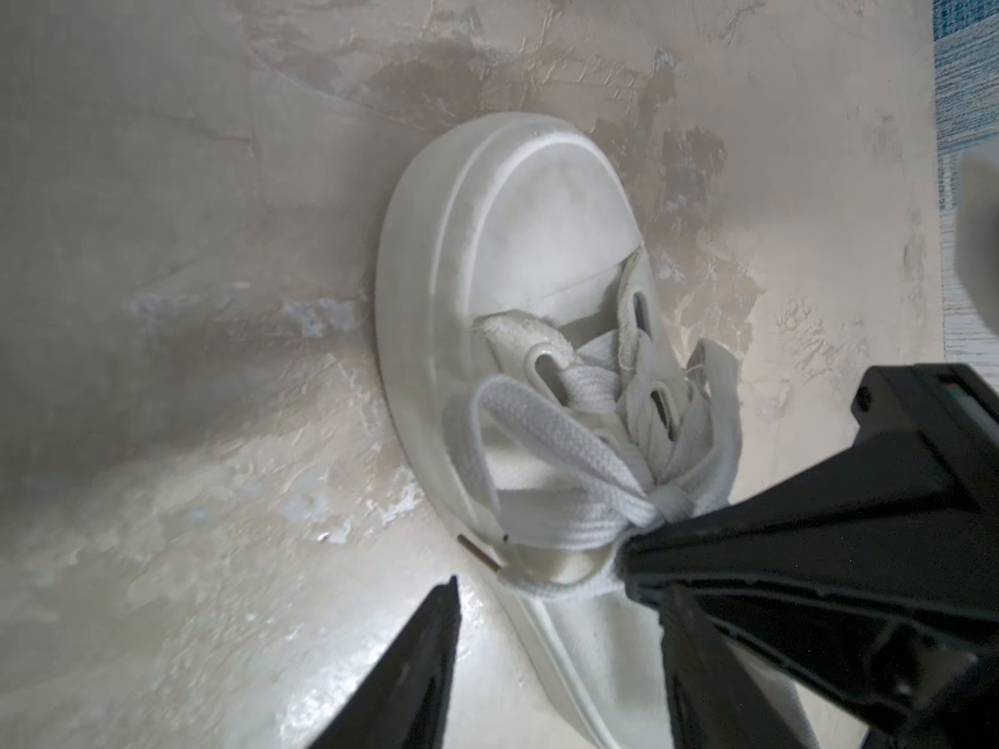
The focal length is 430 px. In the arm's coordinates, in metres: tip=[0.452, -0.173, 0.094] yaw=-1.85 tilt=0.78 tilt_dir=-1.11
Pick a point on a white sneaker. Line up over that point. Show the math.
White sneaker: pixel (569, 444)
Going straight down, the gripper lands at: (430, 522)
Error right in the image ≈ 0.012 m
Error up in the image ≈ 0.033 m
Image right, in the arm's axes = (cos(yaw), sin(yaw)) = (cos(-1.85), sin(-1.85)) = (-0.276, -0.961)
Image up, in the arm's axes = (-sin(yaw), cos(yaw)) = (0.961, -0.276)
Move = error right · image right + error up · image up = 0.012 · (-0.276, -0.961) + 0.033 · (0.961, -0.276) = (0.028, -0.021) m
Goal = tip + move = (0.452, -0.173) + (0.028, -0.021) = (0.480, -0.194) m
Distance to move = √(0.028² + (-0.021)²) = 0.035 m
Lined up before the move (within 0.02 m)? 0.035 ≥ 0.02, so no
